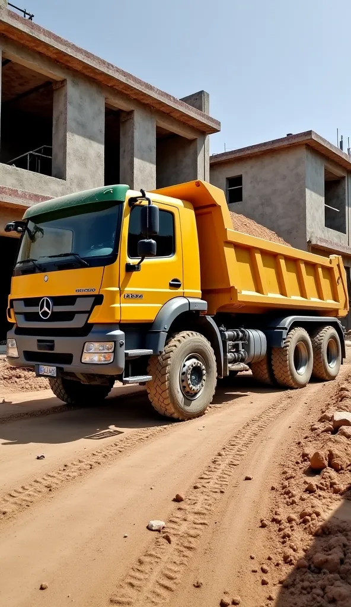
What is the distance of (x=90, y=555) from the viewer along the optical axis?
9.14 ft

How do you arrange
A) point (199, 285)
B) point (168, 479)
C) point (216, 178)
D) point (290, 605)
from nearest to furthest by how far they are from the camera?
1. point (290, 605)
2. point (168, 479)
3. point (199, 285)
4. point (216, 178)

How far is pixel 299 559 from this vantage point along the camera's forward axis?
2.63 metres

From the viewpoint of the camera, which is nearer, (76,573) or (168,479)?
(76,573)

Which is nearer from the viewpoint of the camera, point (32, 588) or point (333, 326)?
point (32, 588)

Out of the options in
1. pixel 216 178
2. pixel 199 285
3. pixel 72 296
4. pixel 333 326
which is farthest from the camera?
pixel 216 178

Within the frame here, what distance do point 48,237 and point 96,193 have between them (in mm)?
897

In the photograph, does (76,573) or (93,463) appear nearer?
(76,573)

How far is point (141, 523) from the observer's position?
319 centimetres

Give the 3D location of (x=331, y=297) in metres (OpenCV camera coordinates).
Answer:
(3.48, -0.13, 10.75)

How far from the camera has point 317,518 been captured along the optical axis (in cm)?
305

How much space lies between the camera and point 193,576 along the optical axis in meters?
2.56

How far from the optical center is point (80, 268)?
18.0 feet

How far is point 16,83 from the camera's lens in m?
13.5

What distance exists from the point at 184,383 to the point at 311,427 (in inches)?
63.7

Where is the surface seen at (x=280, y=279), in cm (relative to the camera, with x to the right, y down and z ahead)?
(187, -43, 860)

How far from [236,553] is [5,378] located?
23.4 feet

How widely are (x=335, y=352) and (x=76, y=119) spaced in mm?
8396

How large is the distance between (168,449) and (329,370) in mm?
6089

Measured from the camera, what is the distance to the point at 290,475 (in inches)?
154

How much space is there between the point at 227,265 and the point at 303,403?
241 cm

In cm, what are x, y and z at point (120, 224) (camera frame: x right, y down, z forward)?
(-63, -90, 553)

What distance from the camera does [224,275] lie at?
7012 millimetres
